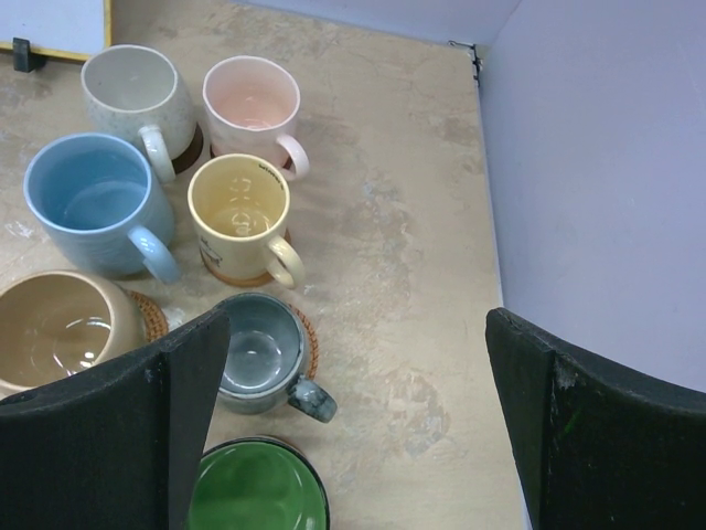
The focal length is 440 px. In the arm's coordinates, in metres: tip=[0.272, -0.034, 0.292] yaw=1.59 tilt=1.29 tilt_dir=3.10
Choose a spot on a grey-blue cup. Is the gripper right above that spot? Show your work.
Grey-blue cup: at (268, 352)
Where the gripper would land: (305, 389)
Gap right in the image ≈ -0.029 m
Gap up in the image ≈ 0.041 m
Image right, in the arm's axes = (cos(yaw), sin(yaw)) = (cos(1.59), sin(1.59)) = (-0.019, 1.000)
Image up, in the arm's axes = (-sin(yaw), cos(yaw)) = (-1.000, -0.019)
Move = gap right * image right + gap up * image up = -0.029 * (-0.019, 1.000) + 0.041 * (-1.000, -0.019) = (-0.040, -0.030) m
Target = tip + move = (0.272, -0.034) + (-0.040, -0.030) = (0.232, -0.064) m
Length of the move = sqrt((-0.040)^2 + (-0.030)^2) = 0.050 m
Lined up (within 0.02 m)? 0.050 >= 0.02, so no
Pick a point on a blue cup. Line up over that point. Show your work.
Blue cup: at (94, 193)
Where the gripper would land: (305, 389)
Gap right in the image ≈ -0.204 m
Gap up in the image ≈ 0.183 m
Image right, in the arm's axes = (cos(yaw), sin(yaw)) = (cos(1.59), sin(1.59)) = (-0.019, 1.000)
Image up, in the arm's axes = (-sin(yaw), cos(yaw)) = (-1.000, -0.019)
Move = gap right * image right + gap up * image up = -0.204 * (-0.019, 1.000) + 0.183 * (-1.000, -0.019) = (-0.179, -0.207) m
Target = tip + move = (0.272, -0.034) + (-0.179, -0.207) = (0.093, -0.241) m
Length of the move = sqrt((-0.179)^2 + (-0.207)^2) = 0.274 m
Lined up before the move (within 0.02 m)? 0.274 >= 0.02, so no
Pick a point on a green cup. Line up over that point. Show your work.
Green cup: at (258, 485)
Where the gripper would land: (305, 389)
Gap right in the image ≈ -0.029 m
Gap up in the image ≈ -0.063 m
Image right, in the arm's axes = (cos(yaw), sin(yaw)) = (cos(1.59), sin(1.59)) = (-0.019, 1.000)
Image up, in the arm's axes = (-sin(yaw), cos(yaw)) = (-1.000, -0.019)
Move = gap right * image right + gap up * image up = -0.029 * (-0.019, 1.000) + (-0.063) * (-1.000, -0.019) = (0.064, -0.028) m
Target = tip + move = (0.272, -0.034) + (0.064, -0.028) = (0.336, -0.062) m
Length of the move = sqrt(0.064^2 + (-0.028)^2) = 0.070 m
Lined up before the move (within 0.02 m)? 0.070 >= 0.02, so no
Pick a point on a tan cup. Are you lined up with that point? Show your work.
Tan cup: at (238, 192)
Where the gripper would land: (305, 389)
Gap right in the image ≈ -0.068 m
Gap up in the image ≈ 0.182 m
Image right, in the arm's axes = (cos(yaw), sin(yaw)) = (cos(1.59), sin(1.59)) = (-0.019, 1.000)
Image up, in the arm's axes = (-sin(yaw), cos(yaw)) = (-1.000, -0.019)
Move = gap right * image right + gap up * image up = -0.068 * (-0.019, 1.000) + 0.182 * (-1.000, -0.019) = (-0.181, -0.071) m
Target = tip + move = (0.272, -0.034) + (-0.181, -0.071) = (0.091, -0.105) m
Length of the move = sqrt((-0.181)^2 + (-0.071)^2) = 0.194 m
Lined up (within 0.02 m)? 0.194 >= 0.02, so no
